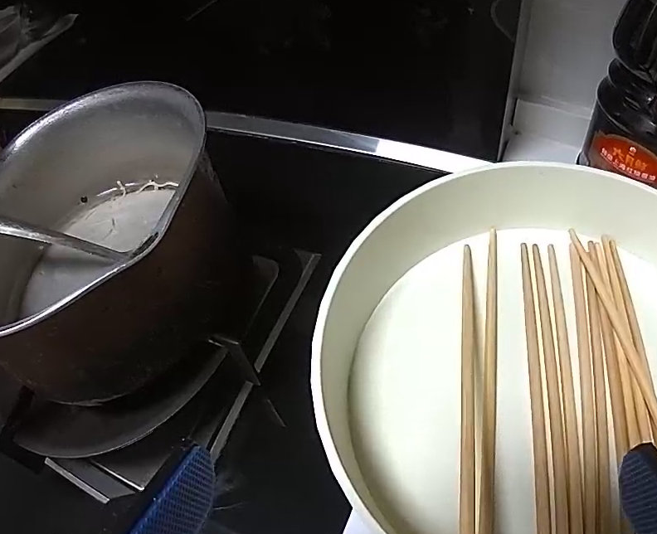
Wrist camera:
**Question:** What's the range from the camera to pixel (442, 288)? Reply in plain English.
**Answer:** Somewhere near 33.4 cm.

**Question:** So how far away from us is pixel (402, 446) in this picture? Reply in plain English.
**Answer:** Its depth is about 27.0 cm.

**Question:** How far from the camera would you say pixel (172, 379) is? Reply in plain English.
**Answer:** I'd estimate 29.2 cm.

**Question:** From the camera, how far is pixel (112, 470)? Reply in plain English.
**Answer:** Looks like 29.8 cm.

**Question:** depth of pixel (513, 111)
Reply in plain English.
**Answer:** I'd say 45.5 cm.

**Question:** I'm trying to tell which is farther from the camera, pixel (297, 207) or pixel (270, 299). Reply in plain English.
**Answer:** My answer is pixel (297, 207).

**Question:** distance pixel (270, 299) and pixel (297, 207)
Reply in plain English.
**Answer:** ~9.9 cm

